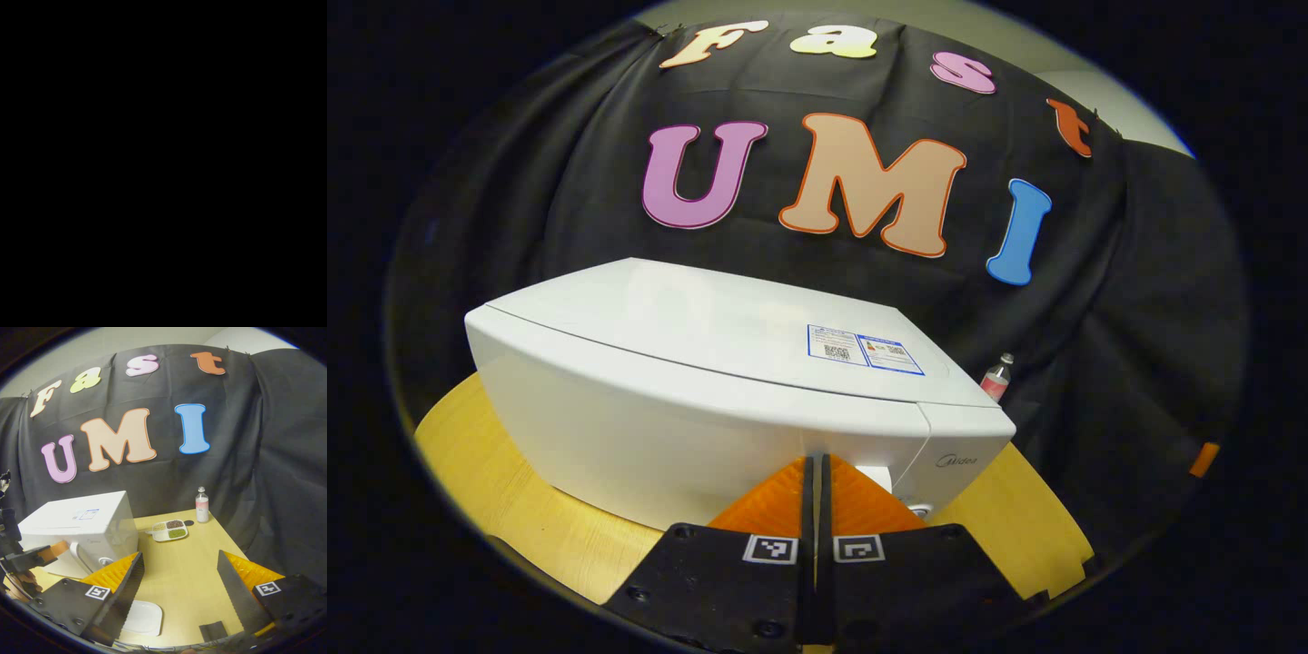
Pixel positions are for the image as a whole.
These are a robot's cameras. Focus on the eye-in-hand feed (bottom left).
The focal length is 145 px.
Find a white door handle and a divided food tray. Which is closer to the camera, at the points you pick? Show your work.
White door handle: at (76, 556), depth ~ 25.7 cm
Divided food tray: at (169, 530), depth ~ 64.5 cm
Compare the depths: 25.7 < 64.5
Answer: white door handle
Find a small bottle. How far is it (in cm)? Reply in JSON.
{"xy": [201, 504], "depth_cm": 65.0}
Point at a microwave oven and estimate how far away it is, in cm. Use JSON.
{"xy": [82, 520], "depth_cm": 32.2}
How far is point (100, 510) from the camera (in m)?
0.378
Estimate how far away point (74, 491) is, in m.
0.678
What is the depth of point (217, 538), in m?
0.555
